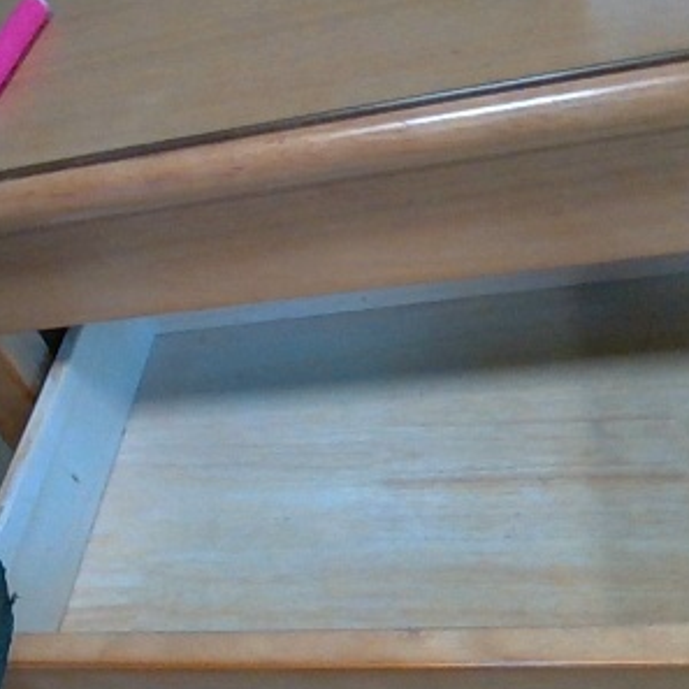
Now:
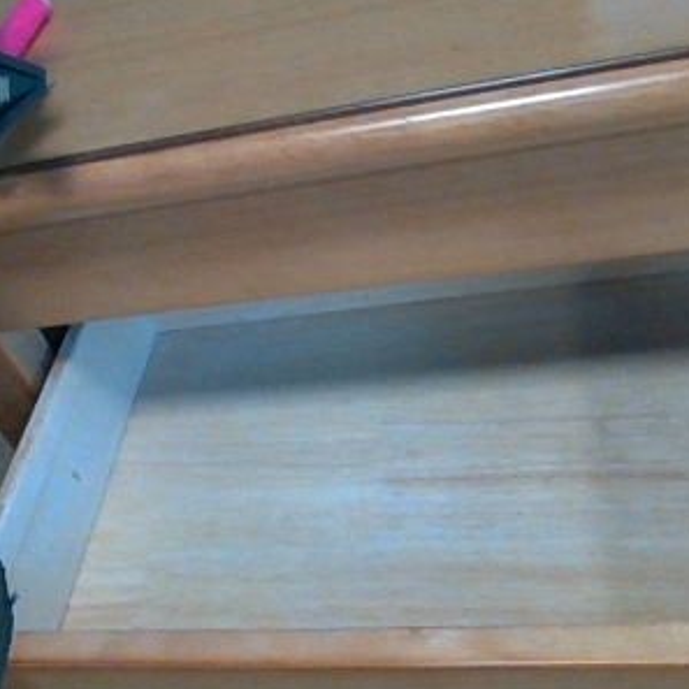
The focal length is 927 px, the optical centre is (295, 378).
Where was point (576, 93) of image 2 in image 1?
[574, 97]
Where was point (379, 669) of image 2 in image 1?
[378, 670]
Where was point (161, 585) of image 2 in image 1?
[160, 587]
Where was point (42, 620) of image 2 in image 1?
[41, 621]
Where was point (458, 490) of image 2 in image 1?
[456, 492]
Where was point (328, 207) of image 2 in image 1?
[326, 210]
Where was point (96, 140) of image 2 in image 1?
[96, 143]
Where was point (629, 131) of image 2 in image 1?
[627, 134]
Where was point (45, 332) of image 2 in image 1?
[44, 335]
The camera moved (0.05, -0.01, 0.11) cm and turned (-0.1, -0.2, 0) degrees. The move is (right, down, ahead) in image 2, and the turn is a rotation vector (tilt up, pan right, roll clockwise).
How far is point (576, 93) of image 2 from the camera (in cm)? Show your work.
Same point in image 1: (574, 97)
Lens distortion: small
With the camera's turn undone = (574, 97) rotated by (0.1, 0.2, 0) degrees = (578, 95)
Disparity in x = 578 - 576 = 2 px, too small to triangulate
Estimated depth ≈ 31.6 cm
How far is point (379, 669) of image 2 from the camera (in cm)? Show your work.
Same point in image 1: (378, 670)
Lens distortion: small
With the camera's turn undone = (378, 670) rotated by (0.1, 0.2, 0) degrees = (381, 668)
Disparity in x = 381 - 379 = 2 px, too small to triangulate
Estimated depth ≈ 29.4 cm
